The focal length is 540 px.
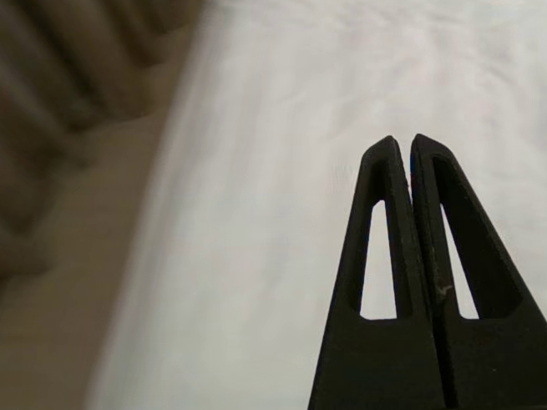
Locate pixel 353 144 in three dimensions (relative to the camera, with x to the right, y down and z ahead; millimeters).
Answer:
(101, -76, 667)

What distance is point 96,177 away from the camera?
1.56 m

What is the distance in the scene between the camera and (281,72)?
75.6 cm

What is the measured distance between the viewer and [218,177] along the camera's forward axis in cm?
69.8

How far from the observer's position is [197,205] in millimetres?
689

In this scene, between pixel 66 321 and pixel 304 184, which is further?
pixel 66 321

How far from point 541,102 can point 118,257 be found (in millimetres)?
1091

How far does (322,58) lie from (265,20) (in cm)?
12.8

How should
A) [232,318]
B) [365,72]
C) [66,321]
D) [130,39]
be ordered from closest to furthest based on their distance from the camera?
[232,318]
[365,72]
[66,321]
[130,39]

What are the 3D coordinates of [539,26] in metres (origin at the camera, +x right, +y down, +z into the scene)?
(0.371, -0.250, 0.694)

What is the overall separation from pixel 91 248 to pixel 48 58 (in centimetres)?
47.4

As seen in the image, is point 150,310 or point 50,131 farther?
point 50,131

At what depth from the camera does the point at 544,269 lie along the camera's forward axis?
518mm

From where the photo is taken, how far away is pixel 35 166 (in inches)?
56.49

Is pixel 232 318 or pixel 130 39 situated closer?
pixel 232 318

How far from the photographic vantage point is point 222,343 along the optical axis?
0.58m

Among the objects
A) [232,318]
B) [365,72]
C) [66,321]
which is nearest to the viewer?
[232,318]

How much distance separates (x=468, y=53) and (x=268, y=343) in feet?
1.52

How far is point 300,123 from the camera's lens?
705 mm

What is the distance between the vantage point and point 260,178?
0.68 meters

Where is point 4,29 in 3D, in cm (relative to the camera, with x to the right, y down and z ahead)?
(-57.1, -37.9, 123.3)

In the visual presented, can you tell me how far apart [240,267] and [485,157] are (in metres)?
0.31

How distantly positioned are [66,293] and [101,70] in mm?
563
